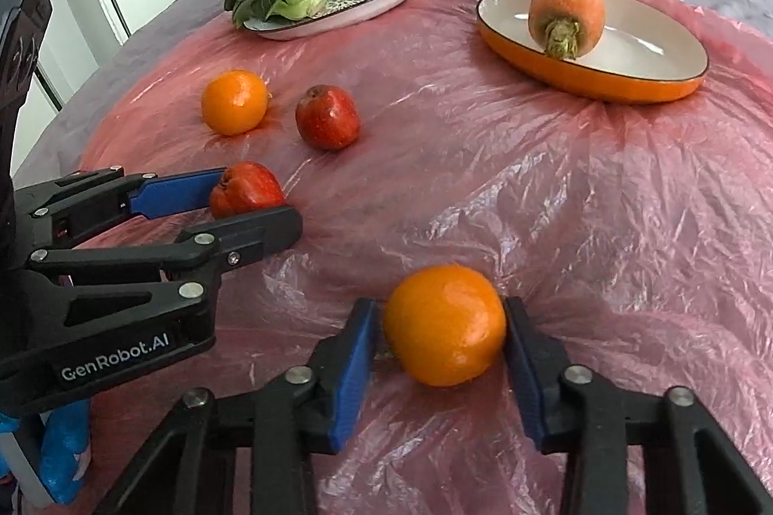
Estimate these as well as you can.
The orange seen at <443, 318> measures 3.4 centimetres across.
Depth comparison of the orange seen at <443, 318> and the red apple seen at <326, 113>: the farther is the red apple.
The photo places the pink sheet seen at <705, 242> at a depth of 11.0 centimetres.
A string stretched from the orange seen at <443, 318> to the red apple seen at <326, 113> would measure 10.7 centimetres.
